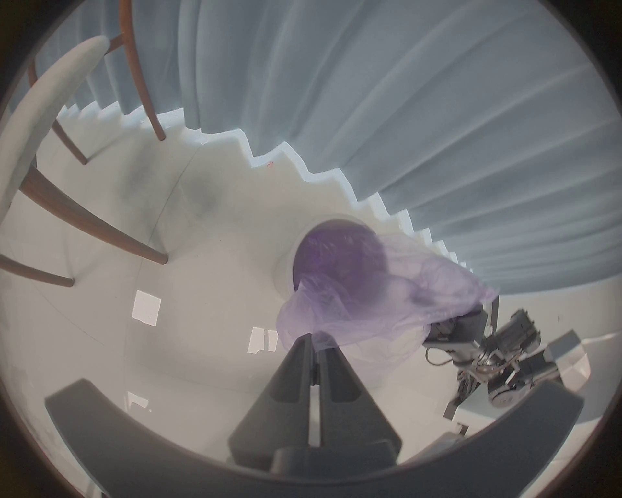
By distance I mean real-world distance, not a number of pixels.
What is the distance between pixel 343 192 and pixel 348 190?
0.025 meters

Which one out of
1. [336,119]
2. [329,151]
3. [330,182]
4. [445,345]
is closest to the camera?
[445,345]

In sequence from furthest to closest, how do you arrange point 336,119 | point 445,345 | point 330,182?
point 330,182 > point 336,119 > point 445,345

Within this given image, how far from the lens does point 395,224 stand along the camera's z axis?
2.410 ft

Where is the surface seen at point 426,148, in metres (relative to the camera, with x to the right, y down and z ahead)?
(0.295, -0.260, 0.335)

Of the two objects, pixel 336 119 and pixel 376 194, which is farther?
pixel 376 194

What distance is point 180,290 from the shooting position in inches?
14.62

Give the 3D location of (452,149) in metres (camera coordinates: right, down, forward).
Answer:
(0.418, -0.295, 0.357)

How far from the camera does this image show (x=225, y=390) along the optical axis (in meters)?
0.357

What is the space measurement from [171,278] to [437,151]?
765 millimetres

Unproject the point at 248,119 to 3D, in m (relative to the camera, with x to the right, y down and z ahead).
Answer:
(-0.194, -0.402, 0.418)

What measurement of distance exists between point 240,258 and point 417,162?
1.836ft

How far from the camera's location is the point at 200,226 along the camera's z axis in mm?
419

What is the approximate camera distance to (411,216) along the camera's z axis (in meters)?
0.730

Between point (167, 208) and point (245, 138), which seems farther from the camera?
point (245, 138)

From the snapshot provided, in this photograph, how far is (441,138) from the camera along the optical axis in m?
0.293

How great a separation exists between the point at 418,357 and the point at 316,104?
1126 mm

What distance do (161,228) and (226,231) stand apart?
19.3 cm

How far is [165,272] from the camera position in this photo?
1.184 ft

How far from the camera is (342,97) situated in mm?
312

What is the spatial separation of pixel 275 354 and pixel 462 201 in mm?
853

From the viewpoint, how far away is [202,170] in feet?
1.435

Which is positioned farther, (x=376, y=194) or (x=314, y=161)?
(x=376, y=194)
